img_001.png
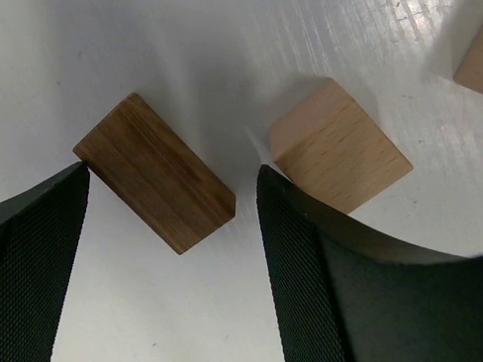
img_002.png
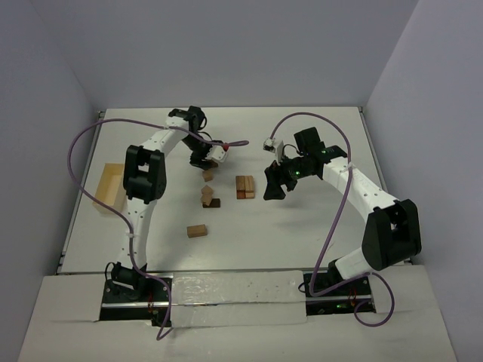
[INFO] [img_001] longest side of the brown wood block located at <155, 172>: 5.7 cm
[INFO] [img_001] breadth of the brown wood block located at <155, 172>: 3.1 cm
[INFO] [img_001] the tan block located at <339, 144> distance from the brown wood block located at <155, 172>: 6.2 cm
